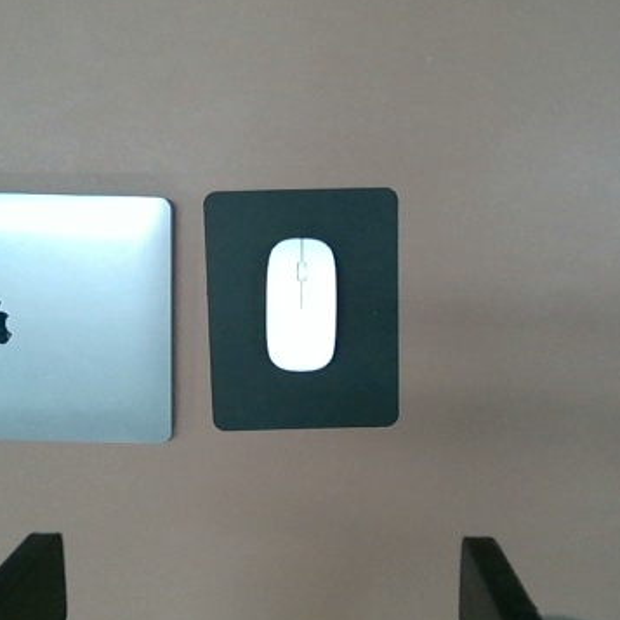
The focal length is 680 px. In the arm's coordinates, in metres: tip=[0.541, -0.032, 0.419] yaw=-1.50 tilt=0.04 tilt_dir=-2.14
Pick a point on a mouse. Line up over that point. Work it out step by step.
Mouse: pixel (301, 308)
Where the gripper would land: (279, 338)
Offset right in the image: about 0.020 m
Offset up in the image: about 0.026 m
Image right, in the arm's axes = (cos(yaw), sin(yaw)) = (cos(-1.50), sin(-1.50)) = (0.071, -0.997)
Image up, in the arm's axes = (-sin(yaw), cos(yaw)) = (0.997, 0.071)
Move = offset right * image right + offset up * image up = 0.020 * (0.071, -0.997) + 0.026 * (0.997, 0.071) = (0.027, -0.018) m
New position = tip + move = (0.541, -0.032) + (0.027, -0.018) = (0.568, -0.050) m
Distance to move = sqrt(0.027^2 + (-0.018)^2) = 0.032 m
Lined up to begin with (within 0.02 m)? 0.032 >= 0.02, so no
